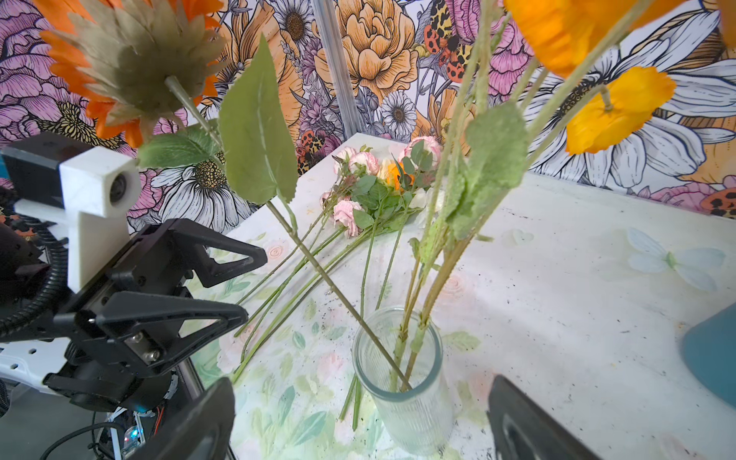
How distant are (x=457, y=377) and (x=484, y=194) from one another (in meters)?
0.32

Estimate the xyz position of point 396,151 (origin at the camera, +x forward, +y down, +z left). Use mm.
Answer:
(735, -244, -102)

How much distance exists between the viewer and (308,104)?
763 mm

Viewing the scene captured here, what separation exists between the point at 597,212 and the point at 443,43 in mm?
436

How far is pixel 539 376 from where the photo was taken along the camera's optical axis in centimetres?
32.6

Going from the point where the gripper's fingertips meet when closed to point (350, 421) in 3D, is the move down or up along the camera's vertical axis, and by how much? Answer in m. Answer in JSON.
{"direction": "down", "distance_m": 0.173}

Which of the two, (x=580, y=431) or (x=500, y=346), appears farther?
(x=500, y=346)

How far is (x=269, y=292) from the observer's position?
1.702 feet

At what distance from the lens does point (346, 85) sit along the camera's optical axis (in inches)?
31.73

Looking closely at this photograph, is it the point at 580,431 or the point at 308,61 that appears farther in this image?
the point at 308,61

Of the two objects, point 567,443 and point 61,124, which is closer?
point 567,443

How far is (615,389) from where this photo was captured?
0.30 meters

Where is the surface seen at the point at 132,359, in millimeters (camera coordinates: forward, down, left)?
(174, 73, 155)

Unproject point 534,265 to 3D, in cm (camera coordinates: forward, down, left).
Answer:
(42.1, 3.3, -28.5)

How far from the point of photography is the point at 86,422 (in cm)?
44.0

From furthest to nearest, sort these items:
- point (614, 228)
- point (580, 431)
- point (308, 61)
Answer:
point (308, 61)
point (614, 228)
point (580, 431)

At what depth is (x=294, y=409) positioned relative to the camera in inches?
14.59

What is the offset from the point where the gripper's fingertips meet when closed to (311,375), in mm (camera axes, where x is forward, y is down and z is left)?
(301, 139, 75)

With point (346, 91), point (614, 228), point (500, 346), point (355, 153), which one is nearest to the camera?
point (500, 346)

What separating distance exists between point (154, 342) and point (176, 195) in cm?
55.1

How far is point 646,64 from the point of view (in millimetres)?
377

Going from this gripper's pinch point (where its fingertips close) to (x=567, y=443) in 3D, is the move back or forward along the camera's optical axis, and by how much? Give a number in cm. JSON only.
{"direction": "back", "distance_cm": 3.2}

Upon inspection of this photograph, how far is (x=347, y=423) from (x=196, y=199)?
0.60m

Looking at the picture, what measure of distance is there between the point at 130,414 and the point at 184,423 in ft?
1.72

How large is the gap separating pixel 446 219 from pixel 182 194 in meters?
0.69

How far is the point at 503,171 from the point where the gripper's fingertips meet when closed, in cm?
9.0

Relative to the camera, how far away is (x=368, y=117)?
84.5 centimetres
